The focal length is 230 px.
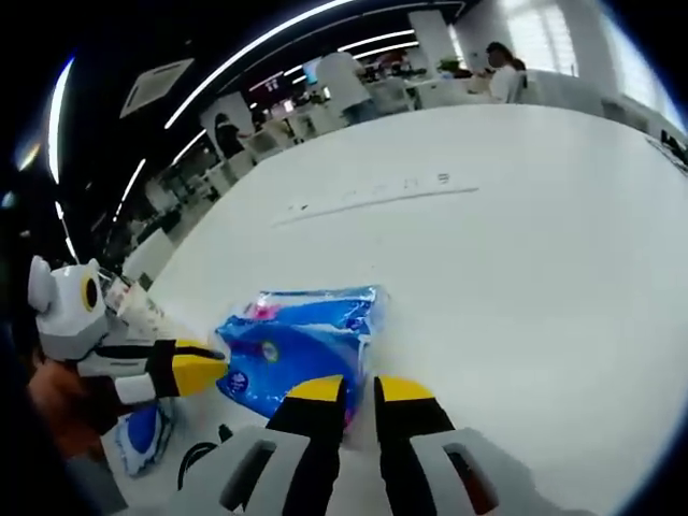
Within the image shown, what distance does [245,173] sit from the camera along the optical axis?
110.02 inches

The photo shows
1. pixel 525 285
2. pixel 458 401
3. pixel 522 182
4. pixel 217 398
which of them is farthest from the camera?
pixel 522 182

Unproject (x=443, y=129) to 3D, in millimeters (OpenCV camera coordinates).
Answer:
(194, -300, 400)

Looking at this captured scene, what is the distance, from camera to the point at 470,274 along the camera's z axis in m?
0.15

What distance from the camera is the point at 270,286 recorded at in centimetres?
23.0

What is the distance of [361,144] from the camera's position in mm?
483

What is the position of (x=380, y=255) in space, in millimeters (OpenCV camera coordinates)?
(23, -11, 203)

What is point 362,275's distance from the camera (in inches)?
7.61

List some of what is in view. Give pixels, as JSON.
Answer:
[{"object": "small blue-and-white packet", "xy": [140, 434]}]

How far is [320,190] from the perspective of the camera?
0.36m

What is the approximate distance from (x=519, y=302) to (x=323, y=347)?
13.3cm

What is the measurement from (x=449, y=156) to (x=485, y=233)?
0.621ft

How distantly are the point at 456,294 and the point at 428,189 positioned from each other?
15.1 centimetres

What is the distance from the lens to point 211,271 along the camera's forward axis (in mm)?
317

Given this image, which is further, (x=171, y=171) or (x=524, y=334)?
(x=171, y=171)

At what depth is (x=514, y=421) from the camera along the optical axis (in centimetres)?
7.8

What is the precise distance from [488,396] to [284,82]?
369.1 centimetres

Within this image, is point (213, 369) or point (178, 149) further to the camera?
point (178, 149)
